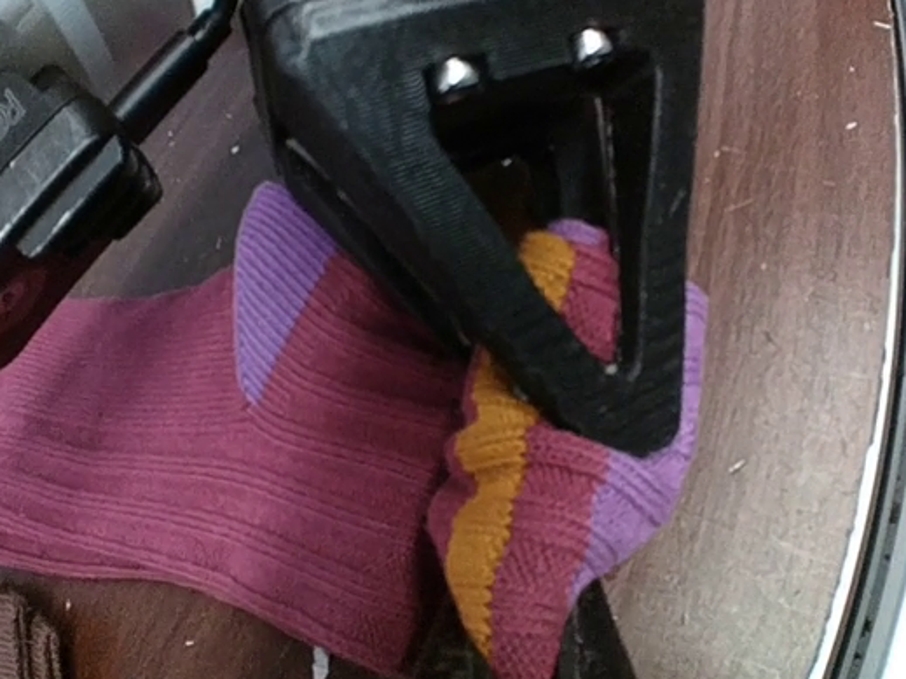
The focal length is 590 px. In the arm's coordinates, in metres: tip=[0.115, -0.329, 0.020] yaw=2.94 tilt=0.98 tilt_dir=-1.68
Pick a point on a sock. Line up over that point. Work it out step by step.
Sock: pixel (521, 519)
Where the gripper would land: (532, 591)
Gap right in the picture ≈ 0.003 m
Gap up in the picture ≈ 0.009 m
Picture right, in the arm's axes = (cos(yaw), sin(yaw)) = (cos(2.94), sin(2.94)) = (-0.980, 0.200)
Picture up, in the arm's axes = (-sin(yaw), cos(yaw)) = (-0.200, -0.980)
Move = gap right * picture right + gap up * picture up = 0.003 * (-0.980, 0.200) + 0.009 * (-0.200, -0.980) = (-0.005, -0.008) m
New position = tip + move = (0.115, -0.329) + (-0.005, -0.008) = (0.110, -0.337) m
Length of the move = sqrt((-0.005)^2 + (-0.008)^2) = 0.009 m
Lined up before the move (within 0.02 m)? 0.009 < 0.02, so yes
